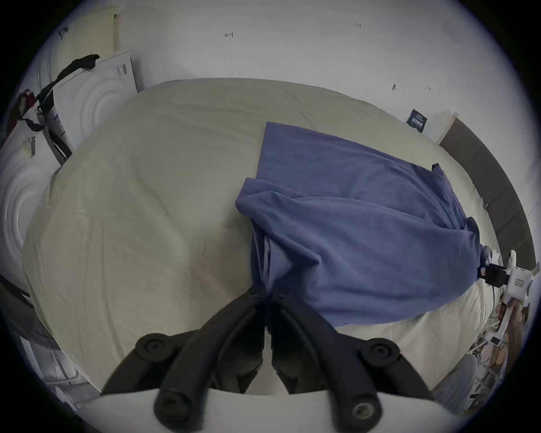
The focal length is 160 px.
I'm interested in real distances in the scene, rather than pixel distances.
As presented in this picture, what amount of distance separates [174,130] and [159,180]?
0.147 m

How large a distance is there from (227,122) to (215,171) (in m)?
0.146

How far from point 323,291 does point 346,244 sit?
0.196 feet

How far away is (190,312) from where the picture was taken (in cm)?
11.2

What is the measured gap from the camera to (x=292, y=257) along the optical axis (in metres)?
0.146

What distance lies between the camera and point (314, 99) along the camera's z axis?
447mm

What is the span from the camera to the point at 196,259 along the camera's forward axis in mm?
137

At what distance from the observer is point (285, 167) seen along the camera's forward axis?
0.216m

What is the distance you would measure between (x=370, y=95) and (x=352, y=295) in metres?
1.080

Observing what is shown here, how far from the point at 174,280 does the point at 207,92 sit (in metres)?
0.572

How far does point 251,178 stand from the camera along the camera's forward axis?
0.195 m

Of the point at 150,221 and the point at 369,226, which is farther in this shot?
the point at 369,226

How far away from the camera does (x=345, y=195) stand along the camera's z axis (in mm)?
202

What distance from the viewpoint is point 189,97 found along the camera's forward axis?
369 millimetres

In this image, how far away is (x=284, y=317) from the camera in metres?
0.077

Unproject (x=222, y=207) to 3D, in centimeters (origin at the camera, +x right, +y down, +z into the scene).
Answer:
(-5.3, -1.1, 17.0)

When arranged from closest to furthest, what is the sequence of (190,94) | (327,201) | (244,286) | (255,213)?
(244,286), (255,213), (327,201), (190,94)

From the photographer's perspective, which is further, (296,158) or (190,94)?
(190,94)

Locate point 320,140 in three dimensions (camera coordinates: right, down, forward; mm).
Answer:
(90, -140, 262)

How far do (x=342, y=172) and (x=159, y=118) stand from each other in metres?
0.425

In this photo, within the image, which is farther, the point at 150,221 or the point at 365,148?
the point at 365,148

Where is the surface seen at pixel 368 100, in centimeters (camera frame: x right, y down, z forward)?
(59.2, -70.7, 67.2)

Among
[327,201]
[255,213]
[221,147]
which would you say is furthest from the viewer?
[221,147]
